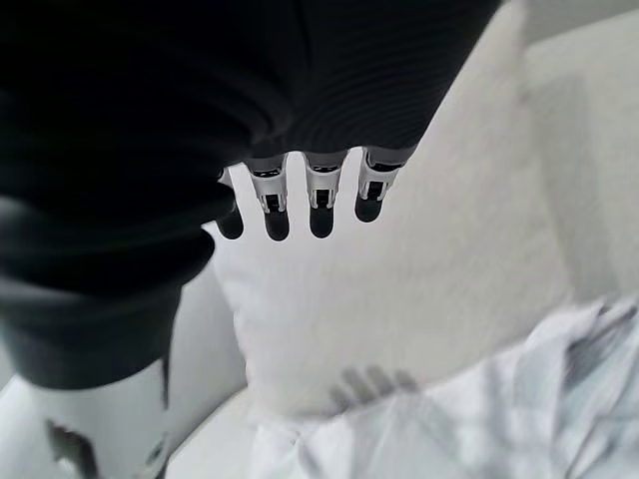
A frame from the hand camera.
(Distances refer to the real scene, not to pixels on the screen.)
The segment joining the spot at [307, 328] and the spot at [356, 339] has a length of 63 millimeters.
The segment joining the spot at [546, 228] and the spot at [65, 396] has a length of 308 millimeters.
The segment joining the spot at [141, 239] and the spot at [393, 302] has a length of 271 millimeters.
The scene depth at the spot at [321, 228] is 179 millimeters.
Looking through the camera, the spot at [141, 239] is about 55 millimeters away.
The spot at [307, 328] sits 340 millimeters from the camera.
